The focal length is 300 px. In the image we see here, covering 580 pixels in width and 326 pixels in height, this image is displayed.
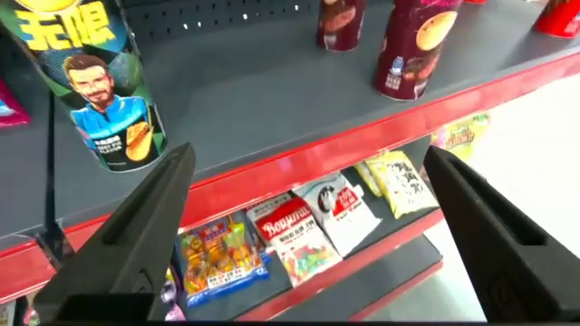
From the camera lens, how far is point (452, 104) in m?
0.357

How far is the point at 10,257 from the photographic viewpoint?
21.1 cm

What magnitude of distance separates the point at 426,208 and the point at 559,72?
0.400m

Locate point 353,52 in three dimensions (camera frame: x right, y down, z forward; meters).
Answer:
(0.094, -0.169, 0.428)

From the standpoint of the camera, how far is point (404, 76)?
327mm

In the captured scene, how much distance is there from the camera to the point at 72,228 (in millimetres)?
230

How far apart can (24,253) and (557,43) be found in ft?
2.372

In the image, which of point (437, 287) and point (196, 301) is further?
point (437, 287)

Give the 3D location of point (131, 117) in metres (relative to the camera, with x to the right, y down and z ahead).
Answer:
(-0.124, -0.040, 0.230)

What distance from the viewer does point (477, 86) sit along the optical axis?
0.371 meters

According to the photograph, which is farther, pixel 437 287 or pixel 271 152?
pixel 437 287

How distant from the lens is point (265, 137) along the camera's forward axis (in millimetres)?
298

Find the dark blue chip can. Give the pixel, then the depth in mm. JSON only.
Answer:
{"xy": [104, 86], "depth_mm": 201}

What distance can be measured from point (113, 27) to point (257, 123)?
0.508 feet

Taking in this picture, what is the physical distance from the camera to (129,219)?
8.7 cm

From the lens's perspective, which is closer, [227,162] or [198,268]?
[227,162]

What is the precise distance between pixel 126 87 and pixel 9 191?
150 millimetres

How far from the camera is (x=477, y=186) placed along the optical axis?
10.1cm
